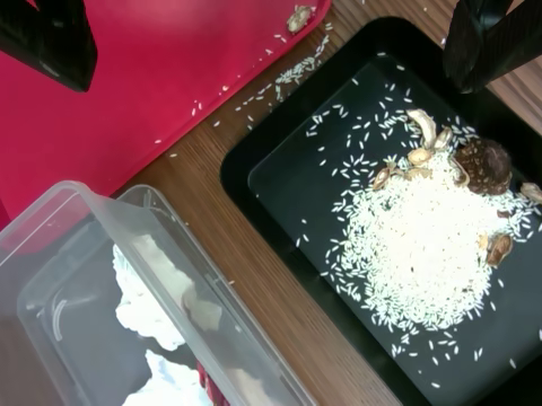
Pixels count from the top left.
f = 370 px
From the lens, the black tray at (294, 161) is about 316 millimetres away.
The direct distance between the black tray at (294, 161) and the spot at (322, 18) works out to 126 millimetres.
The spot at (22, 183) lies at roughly 382 millimetres from the camera.
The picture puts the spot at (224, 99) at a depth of 337 millimetres.
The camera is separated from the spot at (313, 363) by 297 millimetres.
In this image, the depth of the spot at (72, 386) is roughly 339 millimetres.
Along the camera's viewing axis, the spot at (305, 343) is 300 millimetres out.
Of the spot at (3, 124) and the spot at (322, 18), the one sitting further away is the spot at (3, 124).
